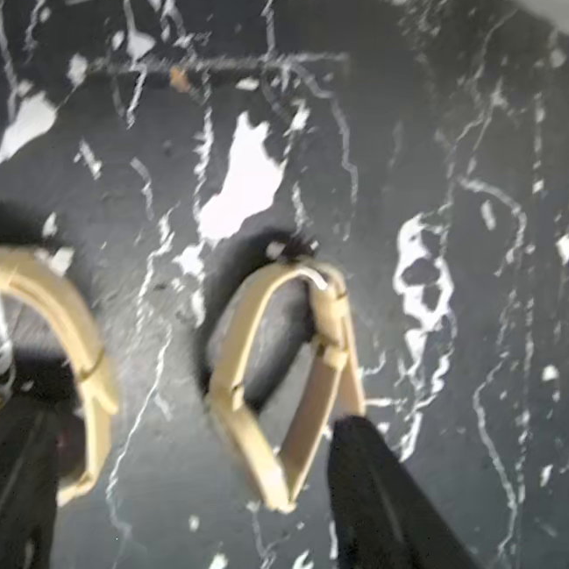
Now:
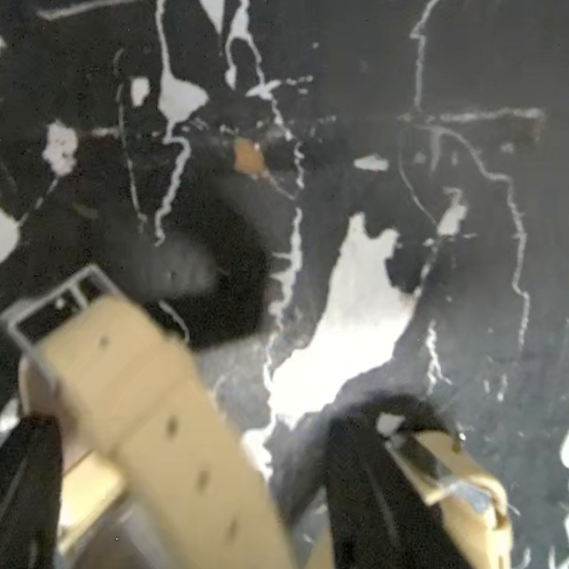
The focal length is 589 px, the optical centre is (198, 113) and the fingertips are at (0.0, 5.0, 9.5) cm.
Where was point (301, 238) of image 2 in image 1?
[210, 126]
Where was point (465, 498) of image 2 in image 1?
[313, 279]
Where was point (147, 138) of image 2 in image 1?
[122, 66]
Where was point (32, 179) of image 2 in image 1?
[63, 86]
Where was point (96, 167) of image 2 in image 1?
[96, 81]
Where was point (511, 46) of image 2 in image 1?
[323, 19]
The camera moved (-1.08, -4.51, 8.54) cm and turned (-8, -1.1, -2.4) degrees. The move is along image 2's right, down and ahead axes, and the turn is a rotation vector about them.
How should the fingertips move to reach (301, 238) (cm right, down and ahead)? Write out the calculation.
Match in image 1: (210, 126)
Lens distortion: small
Corrected for the turn = (210, 126) rotated by (8, 1.1, 2.4) degrees = (223, 44)
Parallax in y = 44 − 238 = -194 px
Pixels from centre = 44 − 113 = -69 px
Depth = (focal length × move down − pixels from centre × move ahead) ÷ parallax = (589 × (-4.51) − (-69) × 8.54) ÷ (-194) = (-2656.39 − (-589.26)) ÷ (-194) = -2067.13 ÷ (-194) = 10.7 cm
Right of the camera ≈ 1.9 cm
Down from the camera ≈ 2.1 cm
From the fingertips = (right, down, depth) − fingertips = (1.9, 2.1, 10.7) − (0.0, 5.0, 9.5) = (1.9, -2.9, 1.2) cm
Between the fingers? no
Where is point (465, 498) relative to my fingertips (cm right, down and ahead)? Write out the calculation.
Match in image 1: (313, 279)
Lens distortion: small
Corrected for the turn = (313, 279) rotated by (8, 1.1, 2.4) degrees = (316, 198)
Parallax in y = 198 − 498 = -300 px
Pixels from centre = 198 − 113 = 85 px
Depth = (focal length × move down − pixels from centre × move ahead) ÷ parallax = (589 × (-4.51) − 85 × 8.54) ÷ (-300) = (-2656.39 − 725.9) ÷ (-300) = -3382.29 ÷ (-300) = 11.3 cm
Right of the camera ≈ 5.2 cm
Down from the camera ≈ 6.9 cm
From the fingertips = (right, down, depth) − fingertips = (5.2, 6.9, 11.3) − (0.0, 5.0, 9.5) = (5.2, 1.9, 1.8) cm
Between the fingers? no
